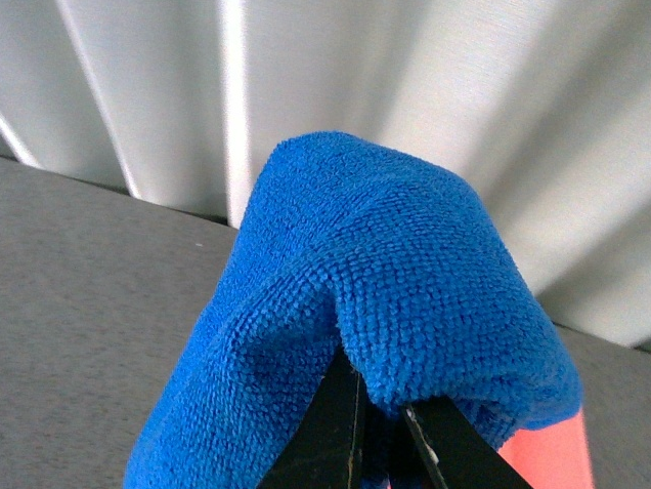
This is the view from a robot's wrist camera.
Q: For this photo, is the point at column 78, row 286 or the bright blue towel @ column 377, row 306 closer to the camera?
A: The bright blue towel @ column 377, row 306
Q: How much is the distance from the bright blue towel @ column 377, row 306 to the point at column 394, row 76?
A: 11.2 inches
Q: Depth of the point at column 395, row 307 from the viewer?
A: 2.9 inches
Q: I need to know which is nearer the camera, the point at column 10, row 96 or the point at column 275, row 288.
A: The point at column 275, row 288
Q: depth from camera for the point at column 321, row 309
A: 3.3 inches
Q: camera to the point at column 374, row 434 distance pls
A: 3.0 inches
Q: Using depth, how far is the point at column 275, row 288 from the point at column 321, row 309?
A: 0.4 inches
